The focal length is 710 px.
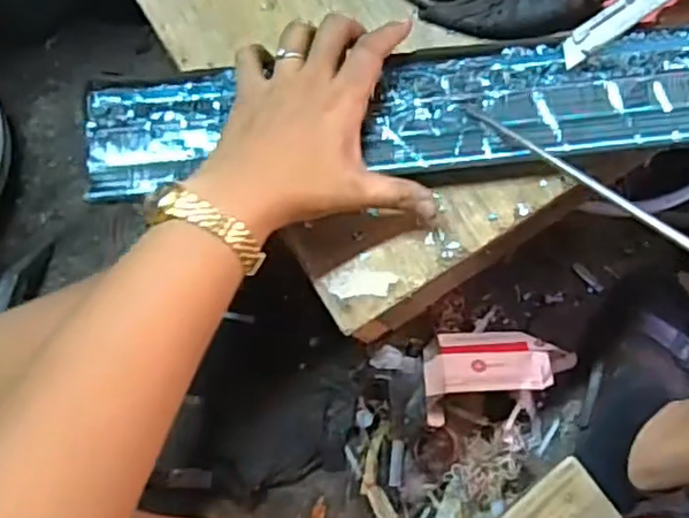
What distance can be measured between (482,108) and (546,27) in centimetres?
8.2

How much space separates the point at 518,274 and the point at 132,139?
1.479 feet

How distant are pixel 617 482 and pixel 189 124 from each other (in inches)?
19.86

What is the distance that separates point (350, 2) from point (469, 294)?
0.399m

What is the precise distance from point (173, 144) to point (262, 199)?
11.1 cm

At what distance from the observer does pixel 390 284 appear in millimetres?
451

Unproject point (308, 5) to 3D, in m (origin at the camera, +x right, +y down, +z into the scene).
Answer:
(-0.025, -0.179, 0.495)

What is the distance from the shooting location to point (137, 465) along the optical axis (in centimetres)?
32.4

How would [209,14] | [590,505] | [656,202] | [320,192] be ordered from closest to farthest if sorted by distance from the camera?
[320,192] → [209,14] → [590,505] → [656,202]

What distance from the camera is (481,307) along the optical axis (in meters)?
0.772

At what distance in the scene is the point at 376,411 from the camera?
2.424 ft

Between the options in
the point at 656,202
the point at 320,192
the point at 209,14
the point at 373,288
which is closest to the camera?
the point at 320,192

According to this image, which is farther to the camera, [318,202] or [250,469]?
[250,469]

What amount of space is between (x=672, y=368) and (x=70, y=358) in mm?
554

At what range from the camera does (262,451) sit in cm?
75.0

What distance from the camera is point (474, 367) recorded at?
27.76 inches

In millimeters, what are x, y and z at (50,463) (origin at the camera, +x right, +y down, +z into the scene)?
(-110, 76, 295)

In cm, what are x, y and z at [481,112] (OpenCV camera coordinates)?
(8.7, -9.3, 43.7)

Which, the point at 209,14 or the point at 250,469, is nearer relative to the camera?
the point at 209,14

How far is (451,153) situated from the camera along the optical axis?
439 mm

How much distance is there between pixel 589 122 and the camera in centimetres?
43.0

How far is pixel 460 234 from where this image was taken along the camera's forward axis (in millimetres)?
452

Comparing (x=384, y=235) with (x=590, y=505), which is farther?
(x=590, y=505)
